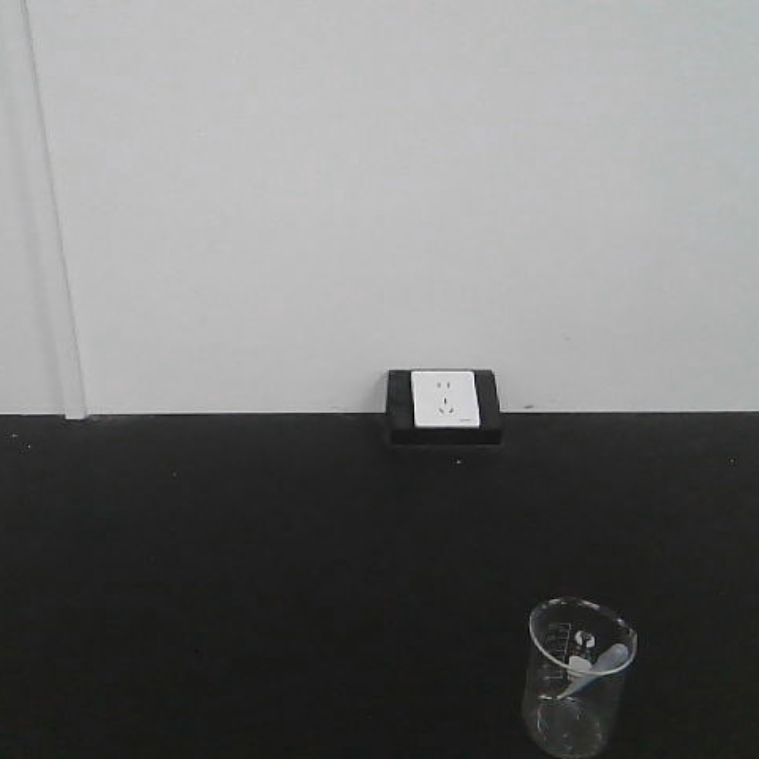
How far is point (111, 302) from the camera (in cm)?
103.1
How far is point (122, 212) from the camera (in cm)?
98.3
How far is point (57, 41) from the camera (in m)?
0.90
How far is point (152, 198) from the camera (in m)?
0.97
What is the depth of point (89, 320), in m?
1.04
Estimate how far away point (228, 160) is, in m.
0.96
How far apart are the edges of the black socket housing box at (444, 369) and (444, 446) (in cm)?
10.9
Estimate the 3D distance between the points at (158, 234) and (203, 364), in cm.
18.8
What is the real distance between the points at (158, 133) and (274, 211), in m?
0.17
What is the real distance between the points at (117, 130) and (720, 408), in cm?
90.6
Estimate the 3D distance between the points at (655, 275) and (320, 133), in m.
0.48
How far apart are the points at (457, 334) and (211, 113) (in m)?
0.42
